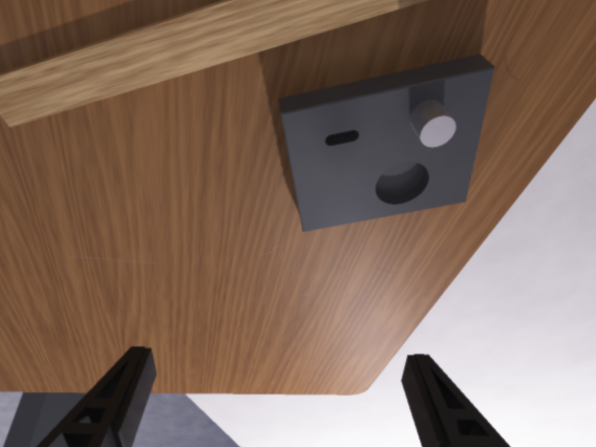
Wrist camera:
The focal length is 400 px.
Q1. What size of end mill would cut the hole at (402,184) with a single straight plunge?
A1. approx. 0.8in

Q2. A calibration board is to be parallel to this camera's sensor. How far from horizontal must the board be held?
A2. approx. 44°

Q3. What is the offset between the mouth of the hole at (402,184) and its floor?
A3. approx. 0.2in

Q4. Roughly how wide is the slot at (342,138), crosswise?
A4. approx. 0.2in

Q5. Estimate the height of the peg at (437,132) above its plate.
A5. approx. 0.4in

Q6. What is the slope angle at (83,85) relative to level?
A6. approx. 0°

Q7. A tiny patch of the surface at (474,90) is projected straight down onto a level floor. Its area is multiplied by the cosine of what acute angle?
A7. approx. 0°

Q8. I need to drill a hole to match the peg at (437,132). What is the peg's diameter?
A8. approx. 0.4in

